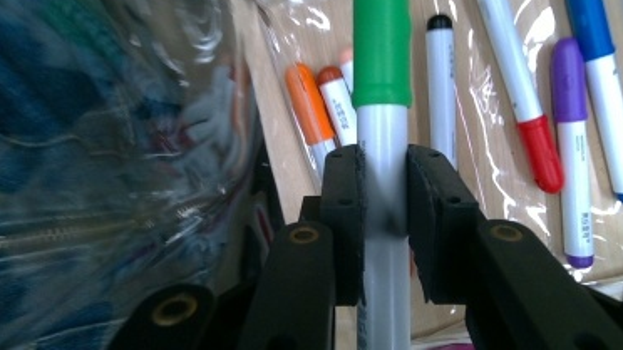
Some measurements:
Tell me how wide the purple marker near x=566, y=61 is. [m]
0.014m
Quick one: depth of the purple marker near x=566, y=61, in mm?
201mm
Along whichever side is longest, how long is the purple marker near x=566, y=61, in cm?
13.4cm
